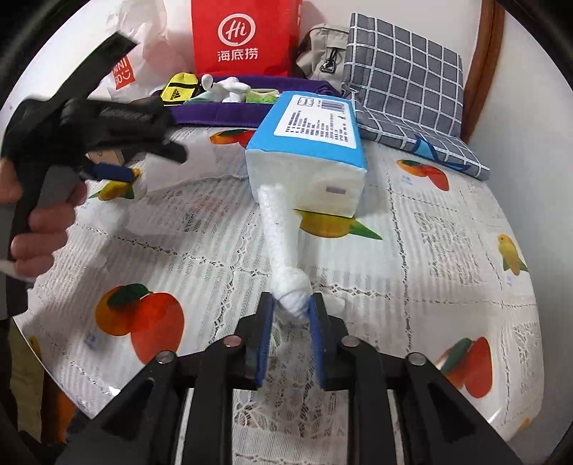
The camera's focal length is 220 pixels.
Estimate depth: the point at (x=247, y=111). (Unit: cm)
26.1
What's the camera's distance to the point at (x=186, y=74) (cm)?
29.8
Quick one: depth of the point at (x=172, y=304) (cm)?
13.0
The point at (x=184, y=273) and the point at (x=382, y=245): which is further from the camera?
point at (x=382, y=245)
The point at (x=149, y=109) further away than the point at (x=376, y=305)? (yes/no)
Yes.
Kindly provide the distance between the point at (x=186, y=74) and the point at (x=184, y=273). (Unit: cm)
40.3
